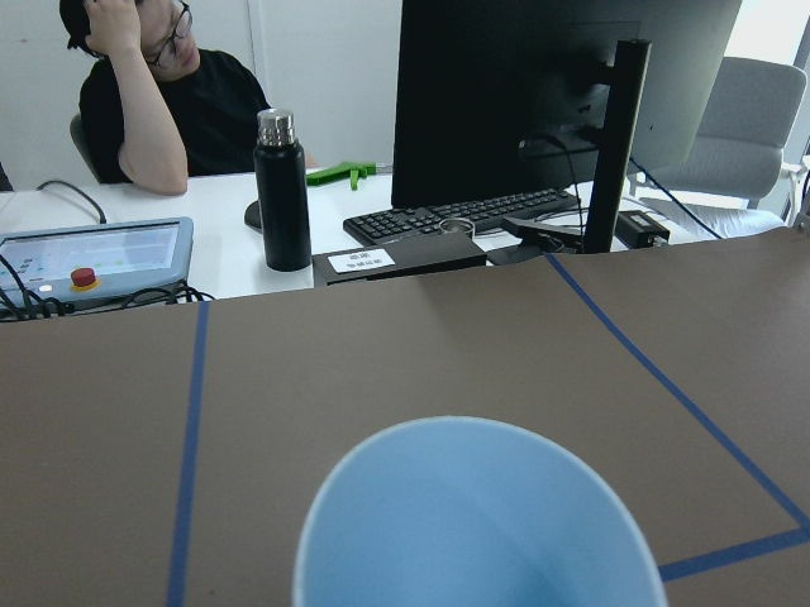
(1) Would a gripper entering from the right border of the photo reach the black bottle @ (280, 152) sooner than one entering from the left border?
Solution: no
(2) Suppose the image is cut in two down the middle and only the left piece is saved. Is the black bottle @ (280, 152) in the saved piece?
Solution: yes
